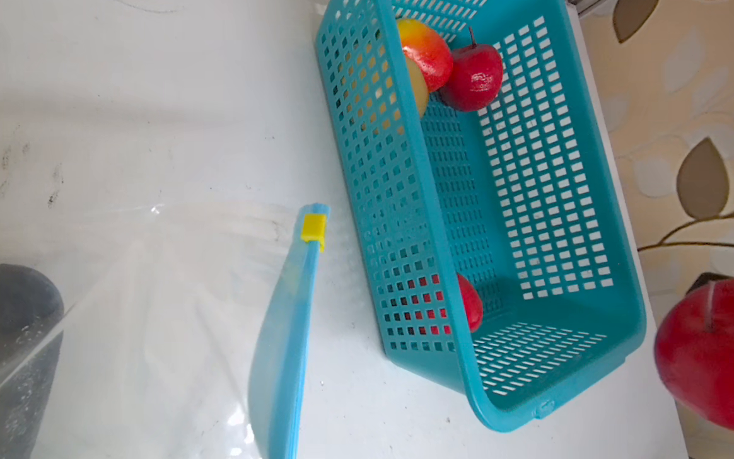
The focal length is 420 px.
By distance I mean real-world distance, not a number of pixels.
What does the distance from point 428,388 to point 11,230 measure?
0.335 metres

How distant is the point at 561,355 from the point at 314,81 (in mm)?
297

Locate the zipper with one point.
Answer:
(285, 358)

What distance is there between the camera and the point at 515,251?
0.495 meters

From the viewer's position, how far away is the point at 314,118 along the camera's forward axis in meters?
0.367

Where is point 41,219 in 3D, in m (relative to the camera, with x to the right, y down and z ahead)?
(-0.185, -0.007, 0.210)

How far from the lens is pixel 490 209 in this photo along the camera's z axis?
0.507 metres

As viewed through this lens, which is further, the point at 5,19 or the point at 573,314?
the point at 573,314

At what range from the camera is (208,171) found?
0.943 feet

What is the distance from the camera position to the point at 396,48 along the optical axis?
28.3 cm

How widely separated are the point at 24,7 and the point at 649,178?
0.863m

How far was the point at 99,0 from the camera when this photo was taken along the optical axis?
0.265 metres

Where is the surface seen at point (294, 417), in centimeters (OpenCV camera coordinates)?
(-1.7, 4.1, 9.3)

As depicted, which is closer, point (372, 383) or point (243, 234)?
point (243, 234)

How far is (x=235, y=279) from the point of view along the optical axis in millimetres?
282

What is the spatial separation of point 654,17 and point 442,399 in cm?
70.0

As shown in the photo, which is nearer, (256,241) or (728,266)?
(256,241)

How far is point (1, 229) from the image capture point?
195mm
